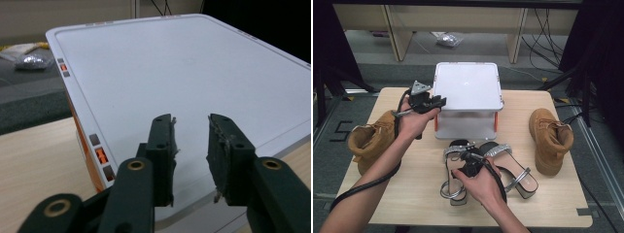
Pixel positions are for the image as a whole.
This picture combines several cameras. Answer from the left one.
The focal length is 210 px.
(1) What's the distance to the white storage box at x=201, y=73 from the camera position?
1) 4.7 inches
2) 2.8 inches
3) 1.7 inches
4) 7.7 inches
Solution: 4
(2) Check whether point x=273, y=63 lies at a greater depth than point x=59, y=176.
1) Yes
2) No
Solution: 2
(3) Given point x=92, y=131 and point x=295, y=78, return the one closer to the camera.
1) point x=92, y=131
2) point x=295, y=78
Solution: 1
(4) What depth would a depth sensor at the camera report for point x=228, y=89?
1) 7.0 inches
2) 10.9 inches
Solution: 1
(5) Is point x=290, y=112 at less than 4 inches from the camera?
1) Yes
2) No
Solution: 2
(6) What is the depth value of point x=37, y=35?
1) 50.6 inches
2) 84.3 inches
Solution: 1
